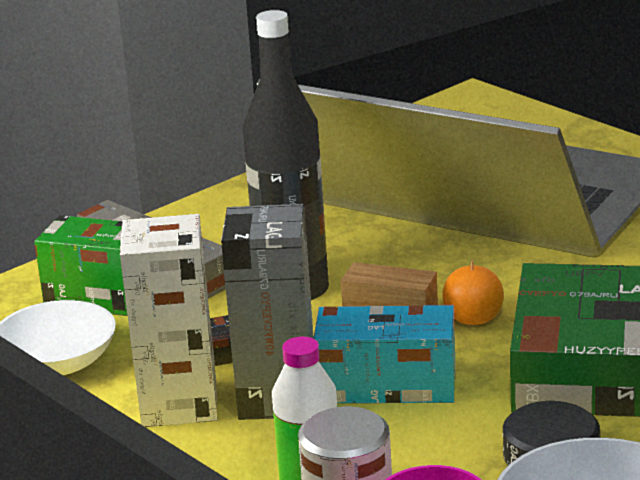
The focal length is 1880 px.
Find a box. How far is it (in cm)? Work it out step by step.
Position in the image: (264, 297)
Endpoints: (228, 314), (311, 308)
Size in the image = √((311 − 228)² + (314 − 308)²) = 83 px
True size ≈ 7.6 cm
Depth = focal length × true size ÷ size in the image = 1880 × 7.6 ÷ 83 = 172.1 cm
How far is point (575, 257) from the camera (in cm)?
199.4
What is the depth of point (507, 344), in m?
1.841
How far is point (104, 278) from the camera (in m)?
1.925
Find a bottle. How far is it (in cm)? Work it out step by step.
Position in the image: (285, 144)
Endpoints: (245, 158), (319, 153)
Size in the image = √((319 − 245)² + (158 − 153)²) = 74 px
True size ≈ 7.4 cm
Depth = focal length × true size ÷ size in the image = 1880 × 7.4 ÷ 74 = 188.0 cm
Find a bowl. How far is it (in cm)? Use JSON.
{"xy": [61, 333], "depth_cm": 189.7}
